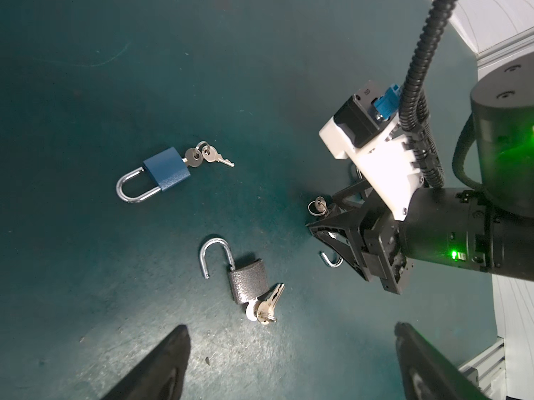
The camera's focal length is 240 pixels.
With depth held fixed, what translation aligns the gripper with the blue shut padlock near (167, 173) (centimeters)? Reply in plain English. 9.1 centimeters left and 2.5 centimeters up in the gripper frame.
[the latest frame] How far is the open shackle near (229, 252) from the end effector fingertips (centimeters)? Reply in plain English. Looks like 12.7 centimeters.
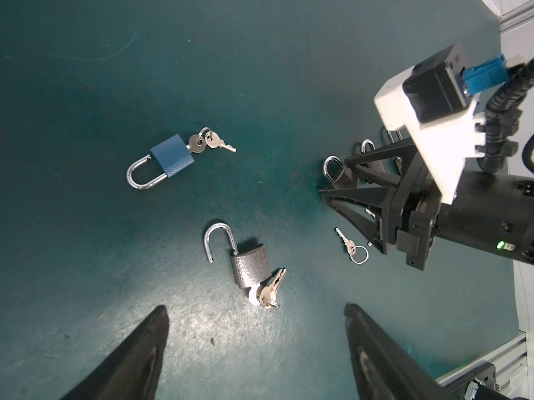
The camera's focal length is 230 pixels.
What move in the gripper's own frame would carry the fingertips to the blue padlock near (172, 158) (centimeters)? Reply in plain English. 6.2 centimeters left, 3.1 centimeters up and 10.5 centimeters forward in the hand's frame.
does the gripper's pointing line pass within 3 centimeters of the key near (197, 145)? No
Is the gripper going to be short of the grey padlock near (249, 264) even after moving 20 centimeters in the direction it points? No
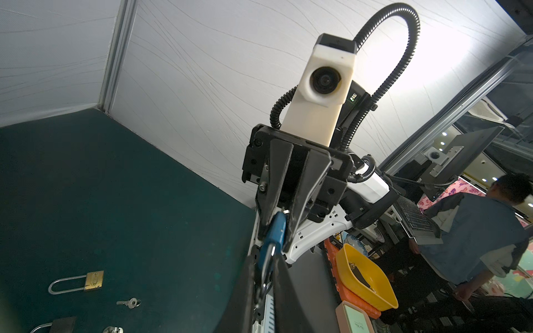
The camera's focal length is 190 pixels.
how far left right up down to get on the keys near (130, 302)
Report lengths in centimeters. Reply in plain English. Move the gripper 26.5 centimeters left and 32.2 centimeters down.
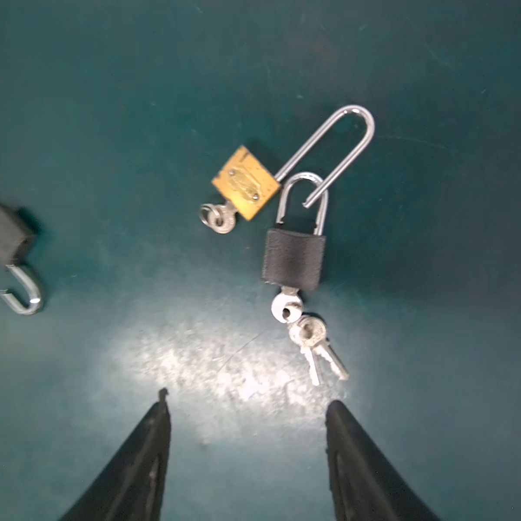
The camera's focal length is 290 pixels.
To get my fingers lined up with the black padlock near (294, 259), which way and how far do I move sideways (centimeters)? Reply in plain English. Roughly 2.6 centimeters right for the black padlock near (294, 259).
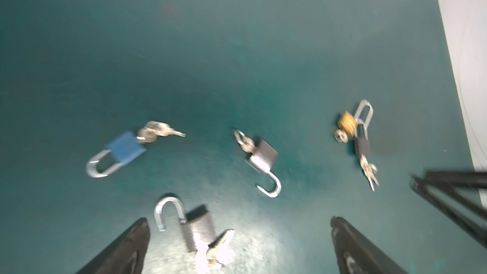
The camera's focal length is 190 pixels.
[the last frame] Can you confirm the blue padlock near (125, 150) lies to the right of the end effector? No
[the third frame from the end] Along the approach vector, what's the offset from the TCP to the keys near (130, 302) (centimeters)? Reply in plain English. Roughly 15.7 centimeters.
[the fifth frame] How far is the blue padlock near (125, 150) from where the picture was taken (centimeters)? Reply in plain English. 18.3 centimeters, roughly.
